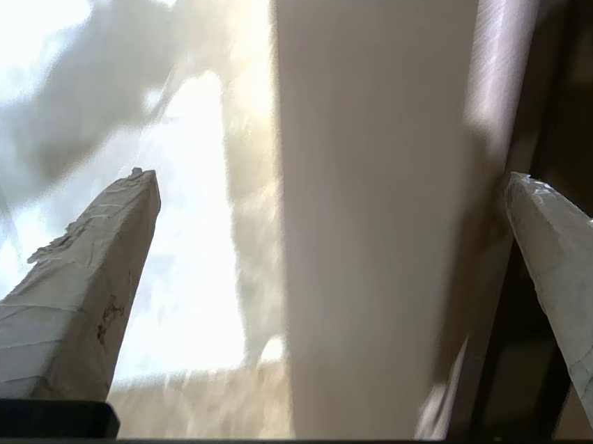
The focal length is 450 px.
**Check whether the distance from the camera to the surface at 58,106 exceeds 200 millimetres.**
yes

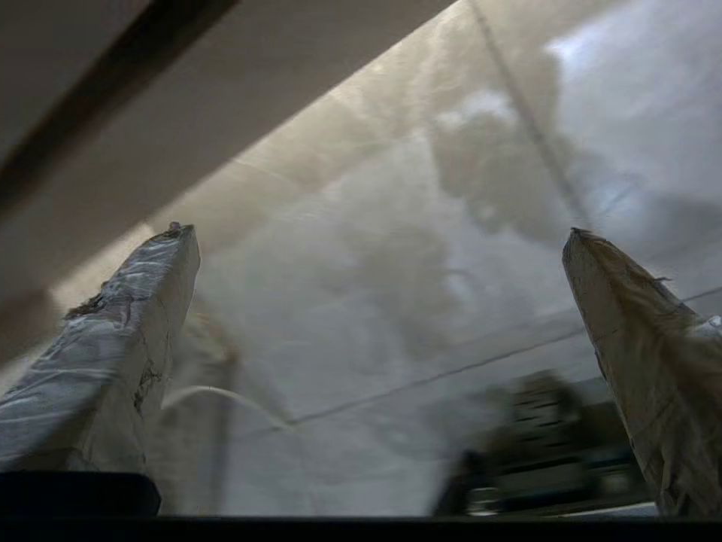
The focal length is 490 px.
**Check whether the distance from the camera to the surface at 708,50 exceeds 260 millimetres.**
yes

